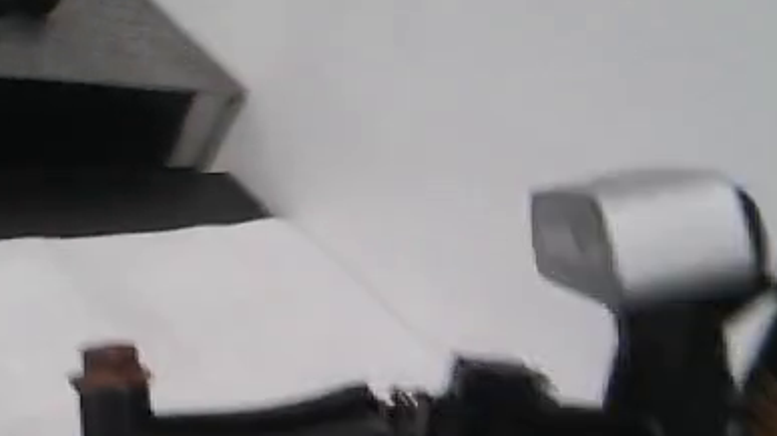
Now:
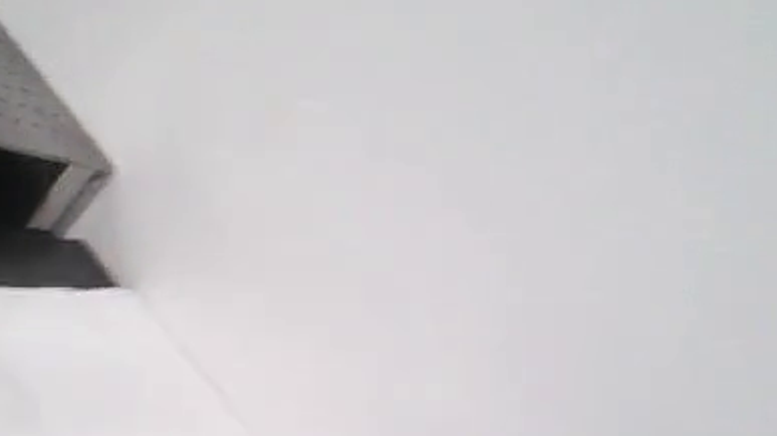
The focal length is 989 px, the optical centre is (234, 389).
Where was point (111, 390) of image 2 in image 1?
[270, 323]
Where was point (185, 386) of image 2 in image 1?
[351, 308]
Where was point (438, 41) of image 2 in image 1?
out of view
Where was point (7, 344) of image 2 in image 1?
[152, 289]
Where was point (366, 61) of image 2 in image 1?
out of view
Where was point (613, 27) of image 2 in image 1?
out of view
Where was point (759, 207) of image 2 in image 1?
out of view
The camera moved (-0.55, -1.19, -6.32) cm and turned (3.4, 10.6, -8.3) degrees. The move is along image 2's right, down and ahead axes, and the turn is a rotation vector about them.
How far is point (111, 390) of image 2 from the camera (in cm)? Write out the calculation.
Same point in image 1: (270, 323)
Lens distortion: small
Corrected for the turn = (270, 323) rotated by (-3.4, -10.6, 8.3) degrees = (92, 374)
Shift in x = 92 - 111 = -19 px
Pixels from centre = 92 - 234 = -142 px
Depth = (focal length * move right - pixels from centre * move ahead) / shift = (989 * (-0.55) - (-142) * (-6.32)) / (-19) = (-543.95 - 897.44) / (-19) = -1441.39 / (-19) = 75.9 cm
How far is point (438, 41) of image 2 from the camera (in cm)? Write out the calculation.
Same point in image 1: out of view, so can't triangulate
Estimated depth ~ 72.8 cm
